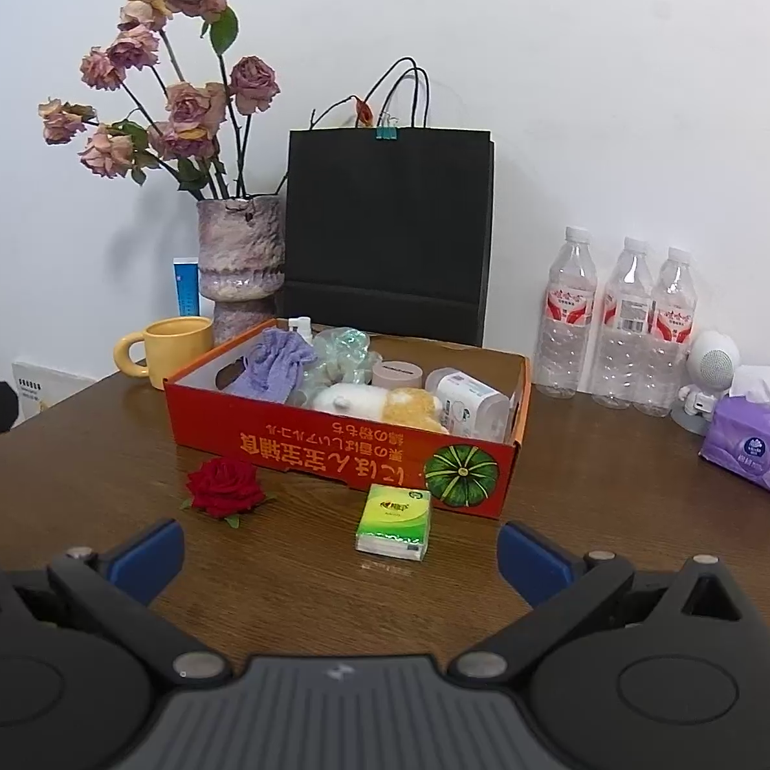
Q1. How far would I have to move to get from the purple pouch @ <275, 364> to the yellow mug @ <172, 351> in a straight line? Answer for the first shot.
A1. 17.1 cm

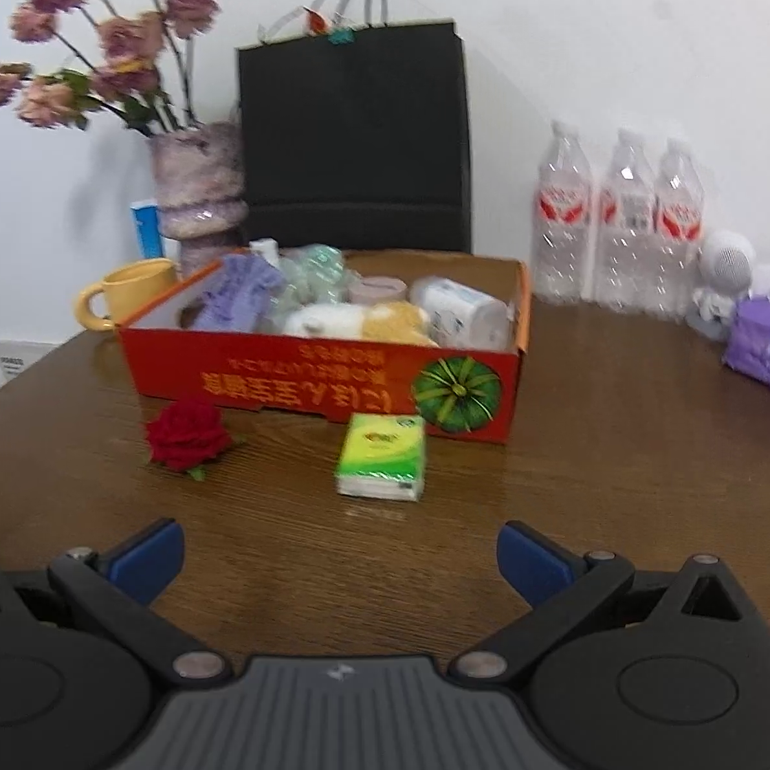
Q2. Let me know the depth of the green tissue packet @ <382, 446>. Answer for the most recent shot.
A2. 29.6 cm

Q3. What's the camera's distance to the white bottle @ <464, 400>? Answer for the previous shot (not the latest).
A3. 44.3 cm

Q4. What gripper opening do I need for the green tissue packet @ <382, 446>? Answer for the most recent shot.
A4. 5.2 cm

